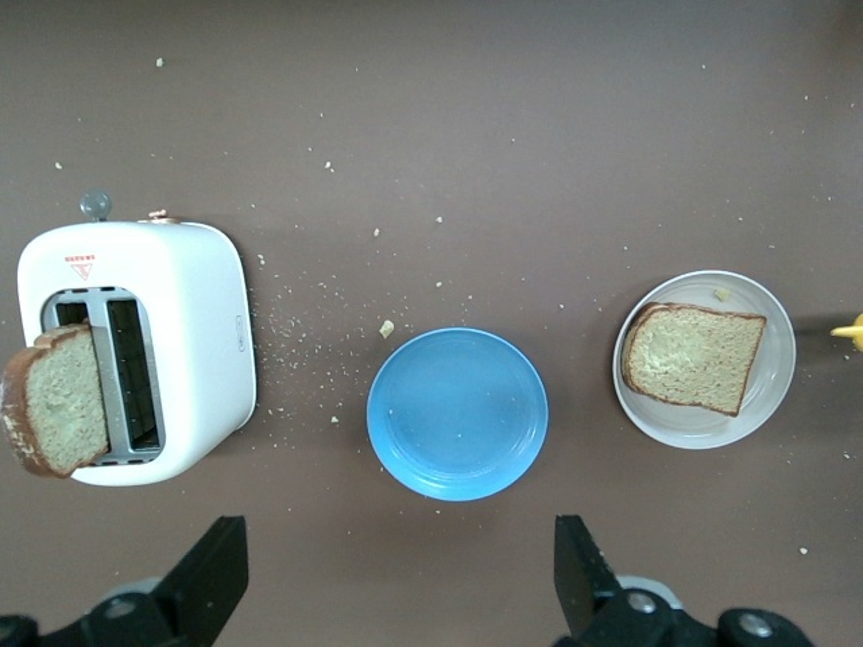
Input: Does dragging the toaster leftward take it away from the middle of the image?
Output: Yes
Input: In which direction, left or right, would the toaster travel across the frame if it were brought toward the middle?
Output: Right
